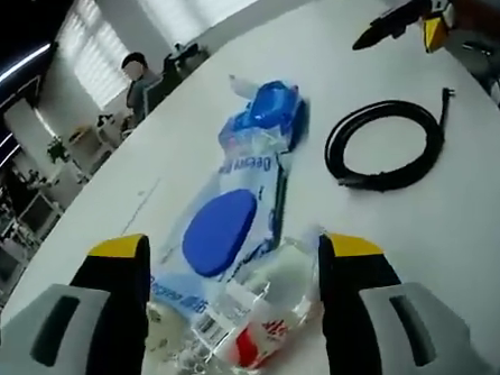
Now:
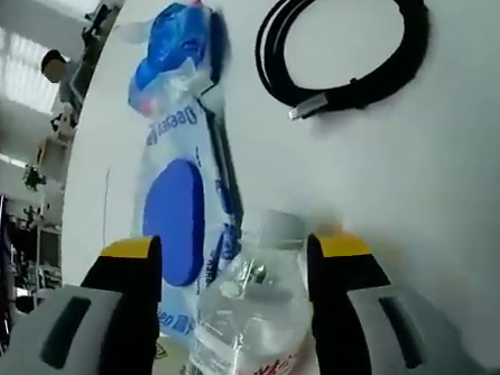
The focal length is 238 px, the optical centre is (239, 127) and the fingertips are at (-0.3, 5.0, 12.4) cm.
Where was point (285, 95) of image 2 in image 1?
[336, 171]
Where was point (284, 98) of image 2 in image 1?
[335, 172]
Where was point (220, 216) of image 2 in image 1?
[264, 233]
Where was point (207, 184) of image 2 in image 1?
[261, 212]
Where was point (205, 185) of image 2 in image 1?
[258, 212]
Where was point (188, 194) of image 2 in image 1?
[243, 215]
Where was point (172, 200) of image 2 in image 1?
[224, 216]
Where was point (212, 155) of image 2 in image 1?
[274, 194]
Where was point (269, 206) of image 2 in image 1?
[301, 232]
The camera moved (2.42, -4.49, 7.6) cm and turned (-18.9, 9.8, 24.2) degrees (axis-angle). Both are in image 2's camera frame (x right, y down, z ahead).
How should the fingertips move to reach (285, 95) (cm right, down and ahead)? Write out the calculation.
In image 1: (336, 171)
Lens distortion: small
Without the rotation = (336, 171) rotated by (18.9, -9.8, -24.2) degrees = (286, 60)
Parallax in y = 60 - 95 = -35 px
Pixels from centre = 60 - 127 = -67 px
Depth = (focal length · move down - pixels from centre · move ahead) / parallax = (238 · (-4.49) - (-67) · 7.6) / (-35) = (-1068.62 - (-509.2)) / (-35) = -559.42 / (-35) = 16.0 cm
Right of the camera = (x - centre x) · depth / focal length = (285 - 239) · 16.0 / 238 = 3.1 cm
Down from the camera = (y - centre y) · depth / focal length = (95 - 127) · 16.0 / 238 = -2.2 cm
Offset = (right, down, depth) - fingertips = (3.1, -2.2, 16.0) - (-0.3, 5.0, 12.4) = (3.4, -7.2, 3.6) cm
If I closed now, would that point be between the fingertips? no
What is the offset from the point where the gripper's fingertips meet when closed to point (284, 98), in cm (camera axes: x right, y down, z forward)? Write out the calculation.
In image 1: (335, 172)
Lens distortion: small
Without the rotation = (335, 172) rotated by (18.9, -9.8, -24.2) degrees = (286, 61)
Parallax in y = 61 - 98 = -37 px
Pixels from centre = 61 - 127 = -66 px
Depth = (focal length · move down - pixels from centre · move ahead) / parallax = (238 · (-4.49) - (-66) · 7.6) / (-37) = (-1068.62 - (-501.6)) / (-37) = -567.02 / (-37) = 15.3 cm
Right of the camera = (x - centre x) · depth / focal length = (284 - 239) · 15.3 / 238 = 2.9 cm
Down from the camera = (y - centre y) · depth / focal length = (98 - 127) · 15.3 / 238 = -1.9 cm
Offset = (right, down, depth) - fingertips = (2.9, -1.9, 15.3) - (-0.3, 5.0, 12.4) = (3.2, -6.9, 2.9) cm
If I closed now, would that point be between the fingertips? no
